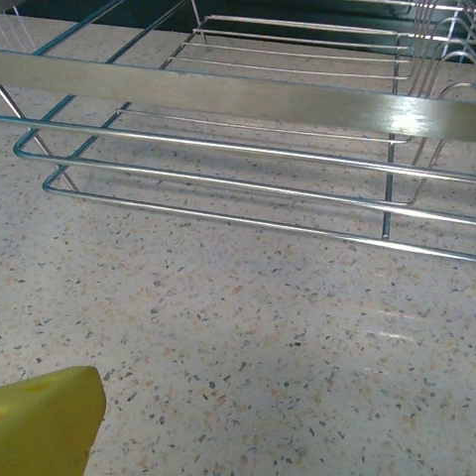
(1) How far in front of the tool tip does the dish rack at (x=268, y=99) sit along the approach axis, ignoring sideways offset? Use centimeters. Roughly is fine. Number only.
Solution: 9
(2) Need the left-right offset of the dish rack at (x=268, y=99) wrt the fingertips. Use centimeters. Roughly is fine.
Solution: left: 1
(3) What is the vertical displacement of the dish rack at (x=268, y=99) from the gripper axis in the tool frame? Use centimeters. Roughly is fine.
Solution: up: 6
